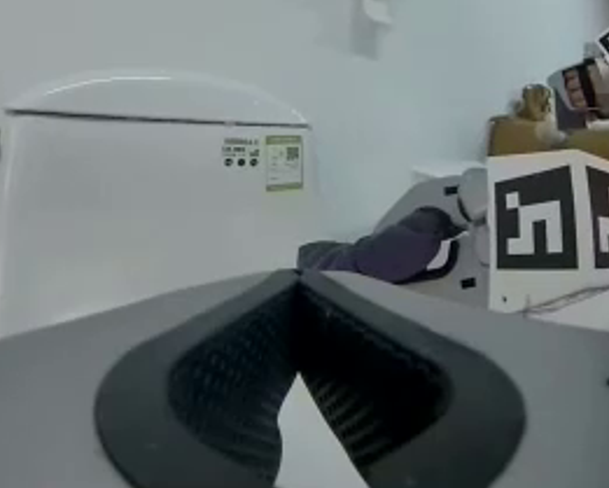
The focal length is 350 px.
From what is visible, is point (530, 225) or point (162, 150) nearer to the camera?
point (530, 225)

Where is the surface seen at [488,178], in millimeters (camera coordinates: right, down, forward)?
(110, -33, 196)

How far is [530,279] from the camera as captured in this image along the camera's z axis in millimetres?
169

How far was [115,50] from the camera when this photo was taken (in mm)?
509

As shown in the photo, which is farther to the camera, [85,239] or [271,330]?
[85,239]

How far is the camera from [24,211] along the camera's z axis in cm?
28.1

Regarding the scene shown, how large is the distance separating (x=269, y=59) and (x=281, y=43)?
0.158 feet

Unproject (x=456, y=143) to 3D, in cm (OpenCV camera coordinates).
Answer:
(52.3, -31.5, 112.3)

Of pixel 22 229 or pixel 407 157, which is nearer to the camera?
pixel 22 229

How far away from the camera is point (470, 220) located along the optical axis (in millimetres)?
225

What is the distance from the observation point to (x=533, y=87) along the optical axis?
4.150 feet

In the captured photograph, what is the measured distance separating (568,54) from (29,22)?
7.848 feet

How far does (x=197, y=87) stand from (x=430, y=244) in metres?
0.29

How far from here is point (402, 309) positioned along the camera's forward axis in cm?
9.6

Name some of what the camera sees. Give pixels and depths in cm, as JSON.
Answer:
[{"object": "cloth", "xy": [374, 255], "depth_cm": 26.3}]

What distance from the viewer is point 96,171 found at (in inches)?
12.35

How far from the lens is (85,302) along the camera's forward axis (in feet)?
1.08

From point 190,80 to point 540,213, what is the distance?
0.35m
